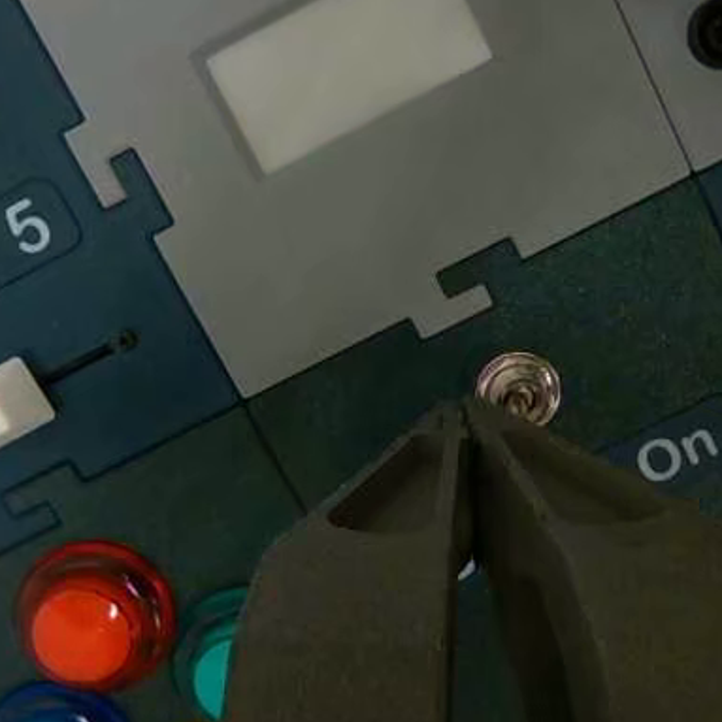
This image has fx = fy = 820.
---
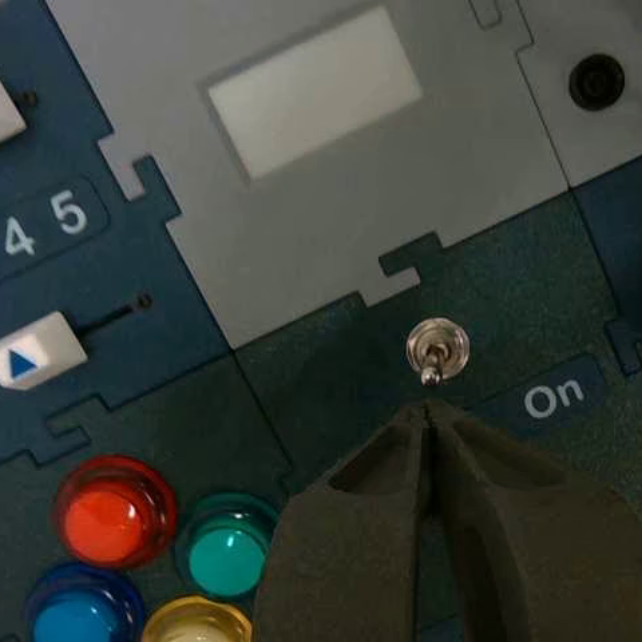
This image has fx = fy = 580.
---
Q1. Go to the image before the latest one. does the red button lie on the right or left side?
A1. Left.

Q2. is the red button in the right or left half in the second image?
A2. Left.

